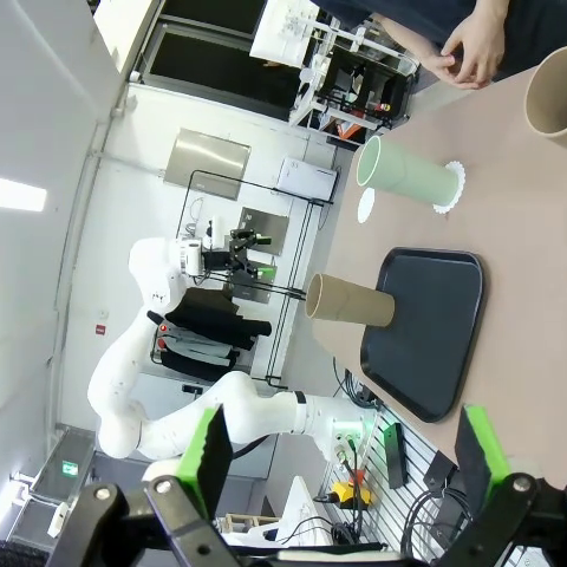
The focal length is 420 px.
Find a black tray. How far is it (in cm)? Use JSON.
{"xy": [416, 357], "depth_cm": 69.8}
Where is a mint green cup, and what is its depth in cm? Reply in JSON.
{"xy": [386, 168], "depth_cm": 64.0}
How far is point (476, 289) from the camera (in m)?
0.58
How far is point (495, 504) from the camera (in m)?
0.09
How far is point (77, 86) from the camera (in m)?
2.95
